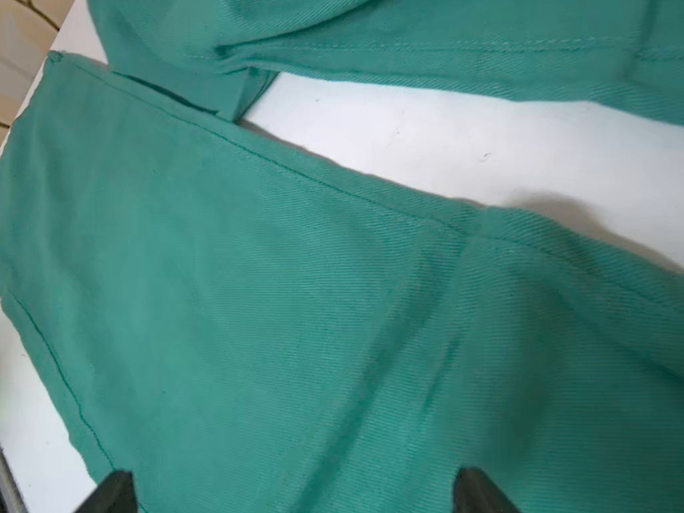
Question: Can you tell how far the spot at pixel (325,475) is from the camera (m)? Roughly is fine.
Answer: 0.20

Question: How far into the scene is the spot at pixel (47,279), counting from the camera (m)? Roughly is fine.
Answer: 0.34

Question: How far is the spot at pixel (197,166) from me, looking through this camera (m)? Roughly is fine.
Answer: 0.29

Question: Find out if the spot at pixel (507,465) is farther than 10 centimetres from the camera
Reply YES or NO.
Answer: YES.

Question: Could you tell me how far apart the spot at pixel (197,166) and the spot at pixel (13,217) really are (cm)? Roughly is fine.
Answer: 25

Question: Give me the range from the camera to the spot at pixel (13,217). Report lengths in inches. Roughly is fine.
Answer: 16

